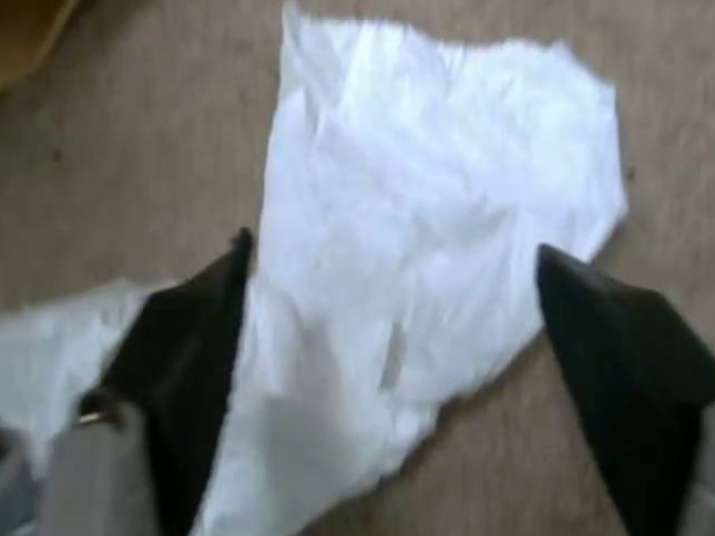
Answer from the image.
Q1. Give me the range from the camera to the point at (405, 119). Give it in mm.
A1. approx. 185 millimetres

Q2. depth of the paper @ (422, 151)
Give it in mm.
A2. approx. 181 millimetres

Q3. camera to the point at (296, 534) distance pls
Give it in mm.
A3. approx. 159 millimetres

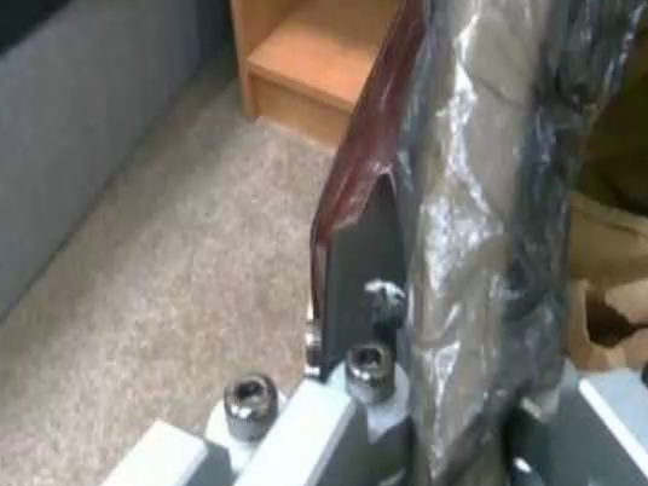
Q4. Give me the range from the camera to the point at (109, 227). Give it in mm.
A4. approx. 626 millimetres

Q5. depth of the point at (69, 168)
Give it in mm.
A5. approx. 584 millimetres

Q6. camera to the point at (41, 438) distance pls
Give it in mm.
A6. approx. 496 millimetres

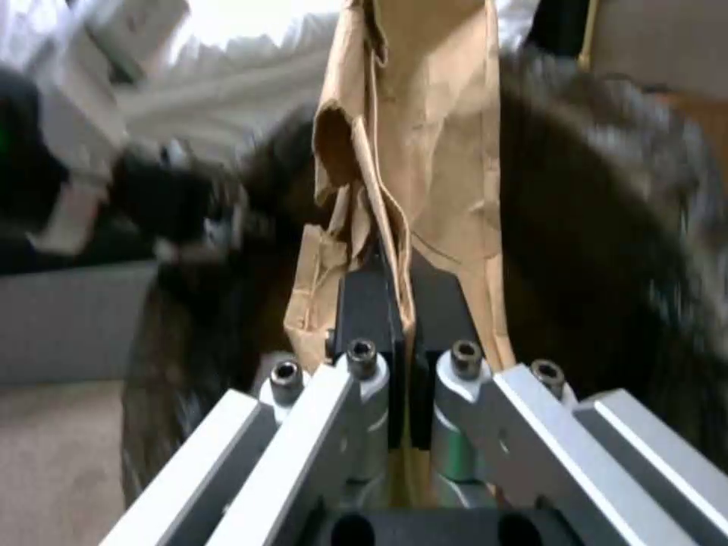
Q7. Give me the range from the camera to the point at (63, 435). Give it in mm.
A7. approx. 580 millimetres

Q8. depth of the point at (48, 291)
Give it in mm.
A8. approx. 618 millimetres

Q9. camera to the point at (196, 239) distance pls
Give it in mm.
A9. approx. 171 millimetres

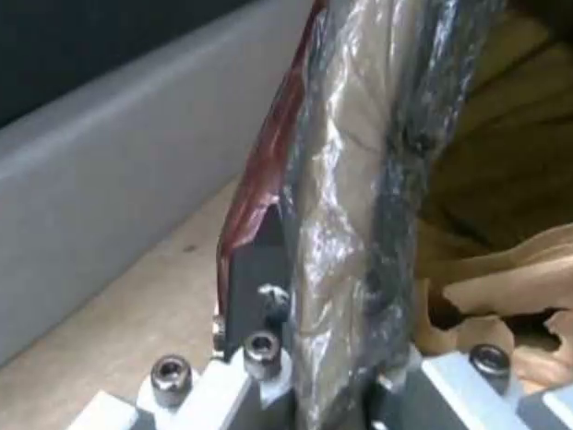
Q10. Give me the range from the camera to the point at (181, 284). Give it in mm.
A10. approx. 530 millimetres

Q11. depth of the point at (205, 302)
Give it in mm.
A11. approx. 510 millimetres

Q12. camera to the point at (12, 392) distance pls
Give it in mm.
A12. approx. 428 millimetres

